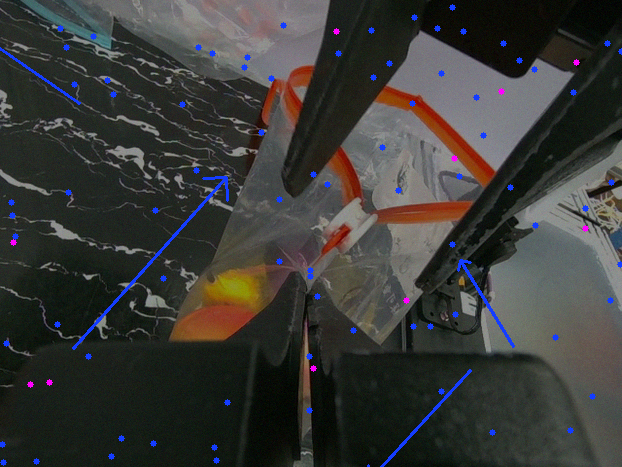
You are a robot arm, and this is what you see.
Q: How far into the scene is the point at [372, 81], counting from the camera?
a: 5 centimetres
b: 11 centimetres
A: b
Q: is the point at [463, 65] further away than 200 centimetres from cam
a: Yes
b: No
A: b
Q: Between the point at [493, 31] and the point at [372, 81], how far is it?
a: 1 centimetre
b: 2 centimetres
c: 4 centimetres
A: c
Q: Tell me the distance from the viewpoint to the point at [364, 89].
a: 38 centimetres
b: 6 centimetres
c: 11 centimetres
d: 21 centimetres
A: c
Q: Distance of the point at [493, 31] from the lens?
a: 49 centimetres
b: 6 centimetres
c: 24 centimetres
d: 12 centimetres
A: d
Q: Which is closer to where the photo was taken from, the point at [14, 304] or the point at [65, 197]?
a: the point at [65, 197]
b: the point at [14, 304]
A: b
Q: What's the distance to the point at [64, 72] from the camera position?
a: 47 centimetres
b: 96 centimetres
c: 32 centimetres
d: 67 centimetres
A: a
